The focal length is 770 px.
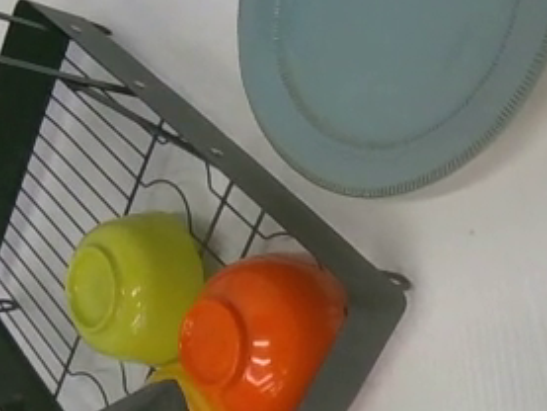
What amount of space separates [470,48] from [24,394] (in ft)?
1.511

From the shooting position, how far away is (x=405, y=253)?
0.452 meters

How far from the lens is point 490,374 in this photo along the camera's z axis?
404mm

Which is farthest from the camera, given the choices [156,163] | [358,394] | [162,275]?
[156,163]

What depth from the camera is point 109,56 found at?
1.936ft

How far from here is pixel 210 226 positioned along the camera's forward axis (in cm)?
54.5

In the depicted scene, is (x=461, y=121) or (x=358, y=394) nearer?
(x=461, y=121)

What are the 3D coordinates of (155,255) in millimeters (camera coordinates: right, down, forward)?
(-77, 34, 528)

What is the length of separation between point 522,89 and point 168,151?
296 millimetres

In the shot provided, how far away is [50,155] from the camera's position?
706mm

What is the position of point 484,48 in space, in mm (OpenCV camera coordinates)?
(108, -80, 393)

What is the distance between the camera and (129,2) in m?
0.667

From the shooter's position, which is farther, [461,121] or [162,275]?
[162,275]

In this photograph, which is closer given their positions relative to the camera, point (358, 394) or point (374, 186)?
point (374, 186)

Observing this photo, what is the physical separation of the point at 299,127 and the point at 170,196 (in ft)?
0.484

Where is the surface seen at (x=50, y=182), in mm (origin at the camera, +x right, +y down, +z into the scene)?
(-187, -17, 704)

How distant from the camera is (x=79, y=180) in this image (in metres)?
0.672

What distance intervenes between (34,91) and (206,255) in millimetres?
241

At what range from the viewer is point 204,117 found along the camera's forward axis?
55.7cm

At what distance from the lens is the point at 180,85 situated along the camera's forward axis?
612 millimetres

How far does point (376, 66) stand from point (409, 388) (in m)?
0.187

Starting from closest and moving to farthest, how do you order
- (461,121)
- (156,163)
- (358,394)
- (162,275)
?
(461,121), (358,394), (162,275), (156,163)

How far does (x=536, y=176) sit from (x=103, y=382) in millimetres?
389
